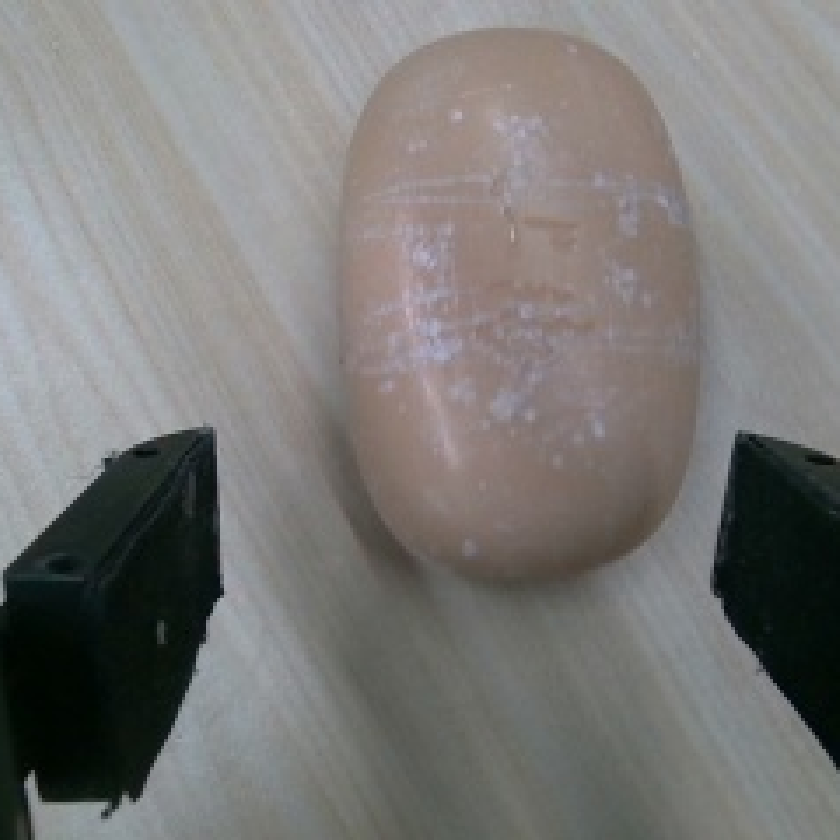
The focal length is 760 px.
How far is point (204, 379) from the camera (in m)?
0.14
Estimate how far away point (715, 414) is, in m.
0.14
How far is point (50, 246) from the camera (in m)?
0.14
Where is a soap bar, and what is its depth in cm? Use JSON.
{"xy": [516, 243], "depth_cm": 11.5}
